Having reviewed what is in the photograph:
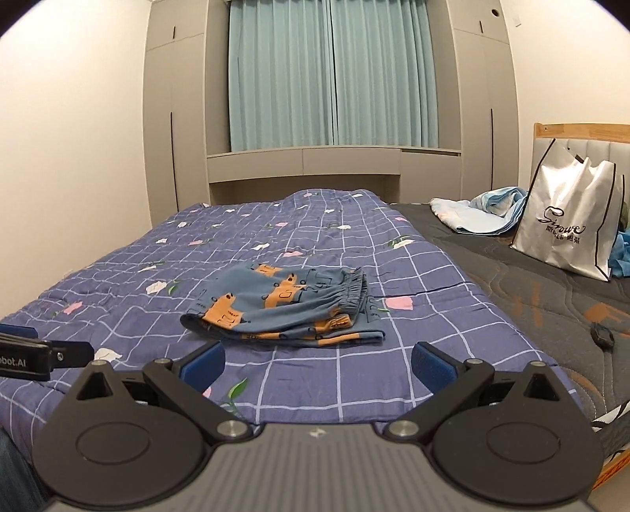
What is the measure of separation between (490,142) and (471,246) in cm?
160.2

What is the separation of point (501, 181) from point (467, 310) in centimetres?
210.4

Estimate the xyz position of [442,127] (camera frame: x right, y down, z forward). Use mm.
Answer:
(1043, -1233, 2081)

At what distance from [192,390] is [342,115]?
2.52 m

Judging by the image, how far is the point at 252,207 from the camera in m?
1.39

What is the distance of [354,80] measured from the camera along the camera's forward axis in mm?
2061

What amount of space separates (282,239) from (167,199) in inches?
68.52

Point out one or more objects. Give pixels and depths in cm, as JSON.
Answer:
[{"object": "white shopping bag", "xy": [567, 224], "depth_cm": 53.3}, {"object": "crumpled light-blue cloth", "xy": [480, 208], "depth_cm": 110.6}, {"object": "dark mattress", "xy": [532, 291], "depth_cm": 47.4}]

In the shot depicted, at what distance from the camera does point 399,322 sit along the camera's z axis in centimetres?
34.0

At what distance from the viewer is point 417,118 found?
215.3cm

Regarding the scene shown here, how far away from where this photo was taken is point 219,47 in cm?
182.8

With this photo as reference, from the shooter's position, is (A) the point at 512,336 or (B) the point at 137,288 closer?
(A) the point at 512,336

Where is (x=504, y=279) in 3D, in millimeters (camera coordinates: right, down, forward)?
(406, 12, 546)

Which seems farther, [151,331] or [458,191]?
[458,191]

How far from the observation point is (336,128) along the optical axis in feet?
7.30

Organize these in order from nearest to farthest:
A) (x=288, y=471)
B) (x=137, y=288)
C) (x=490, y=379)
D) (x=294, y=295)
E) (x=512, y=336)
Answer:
(x=288, y=471) < (x=490, y=379) < (x=512, y=336) < (x=294, y=295) < (x=137, y=288)

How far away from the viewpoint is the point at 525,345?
237mm

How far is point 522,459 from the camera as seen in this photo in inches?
1.50
